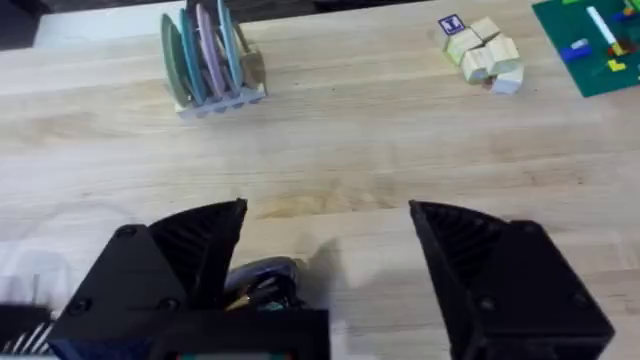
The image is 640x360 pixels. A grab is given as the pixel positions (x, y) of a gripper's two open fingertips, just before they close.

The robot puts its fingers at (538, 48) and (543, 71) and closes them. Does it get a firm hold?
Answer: No

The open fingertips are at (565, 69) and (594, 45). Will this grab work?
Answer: No

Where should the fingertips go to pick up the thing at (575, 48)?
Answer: [[568, 34], [577, 73]]

